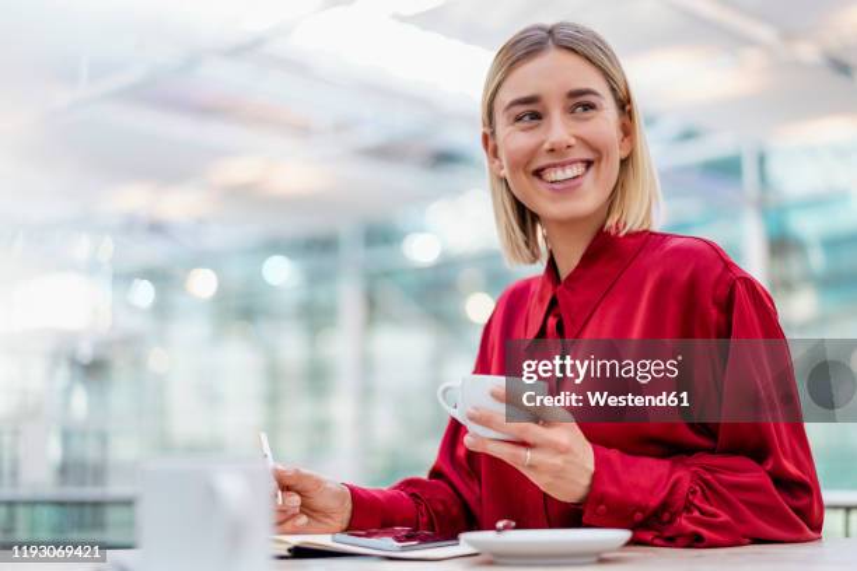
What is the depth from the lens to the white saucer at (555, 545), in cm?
109.7
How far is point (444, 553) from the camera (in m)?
1.273
